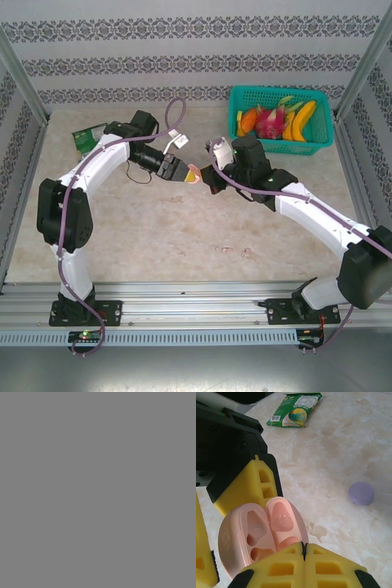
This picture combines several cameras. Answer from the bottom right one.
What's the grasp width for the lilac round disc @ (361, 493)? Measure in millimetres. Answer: 48 millimetres
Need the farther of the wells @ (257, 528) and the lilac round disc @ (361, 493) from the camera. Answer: the lilac round disc
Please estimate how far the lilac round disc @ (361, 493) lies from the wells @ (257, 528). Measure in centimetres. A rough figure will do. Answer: 25 centimetres
